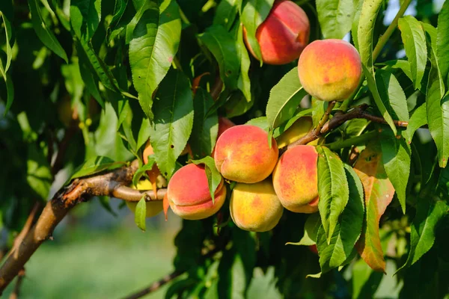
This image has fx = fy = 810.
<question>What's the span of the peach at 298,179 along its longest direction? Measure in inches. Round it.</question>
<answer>3 inches</answer>
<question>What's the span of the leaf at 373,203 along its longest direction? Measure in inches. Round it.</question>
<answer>5 inches</answer>
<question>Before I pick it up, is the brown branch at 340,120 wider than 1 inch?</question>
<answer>No</answer>
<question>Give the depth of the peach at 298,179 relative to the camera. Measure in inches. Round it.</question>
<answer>32 inches</answer>
